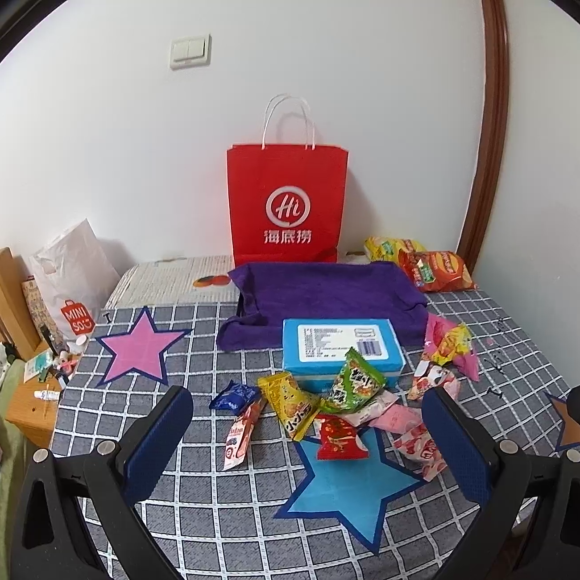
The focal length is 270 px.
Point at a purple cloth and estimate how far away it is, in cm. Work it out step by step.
Pixel: (276, 291)
Edge pixels: (242, 306), (426, 303)
Size in the image = √((426 − 242)² + (306 − 303)²) = 184 px
Actual size ≈ 33.1 cm
Distance from the camera = focal length × actual size ÷ size in the image = 270 × 33.1 ÷ 184 = 48.6 cm
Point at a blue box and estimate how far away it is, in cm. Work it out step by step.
Pixel: (316, 345)
Edge pixels: (283, 355), (403, 355)
Size in the image = 403 − 283 = 120 px
Actual size ≈ 15.5 cm
Distance from the camera = focal length × actual size ÷ size in the image = 270 × 15.5 ÷ 120 = 34.9 cm
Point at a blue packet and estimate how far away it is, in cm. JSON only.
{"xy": [237, 395], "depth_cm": 30.8}
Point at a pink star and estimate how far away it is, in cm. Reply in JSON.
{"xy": [138, 349], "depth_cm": 38.6}
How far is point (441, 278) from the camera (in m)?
0.559
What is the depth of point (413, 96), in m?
0.486
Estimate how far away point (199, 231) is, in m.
0.609
